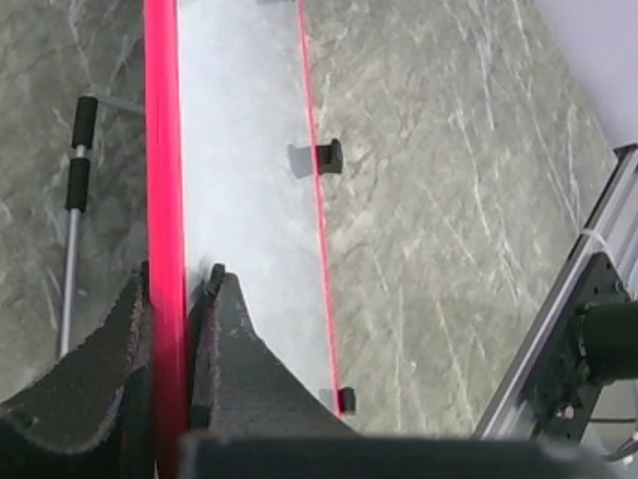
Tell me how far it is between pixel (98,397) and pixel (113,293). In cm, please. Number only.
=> 28.1
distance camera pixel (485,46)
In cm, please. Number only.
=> 66.4
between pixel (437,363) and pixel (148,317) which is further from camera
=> pixel (437,363)
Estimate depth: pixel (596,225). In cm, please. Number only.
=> 73.3
